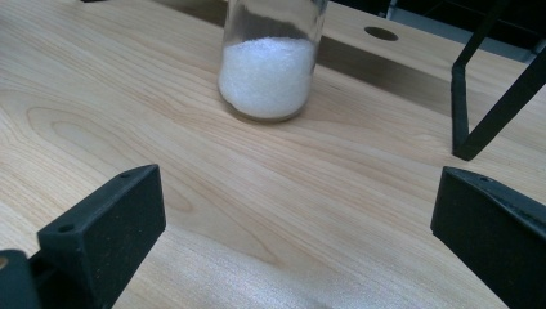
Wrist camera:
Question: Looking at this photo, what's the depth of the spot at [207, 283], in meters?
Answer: 0.10 meters

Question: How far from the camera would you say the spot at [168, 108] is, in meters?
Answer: 0.16 meters

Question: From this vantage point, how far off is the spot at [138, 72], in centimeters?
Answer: 18 centimeters

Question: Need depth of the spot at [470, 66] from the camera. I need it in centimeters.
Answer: 31 centimeters

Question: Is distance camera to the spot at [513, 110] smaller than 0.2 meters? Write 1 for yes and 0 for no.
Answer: 1

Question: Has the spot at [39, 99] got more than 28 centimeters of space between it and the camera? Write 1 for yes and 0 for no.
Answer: 0

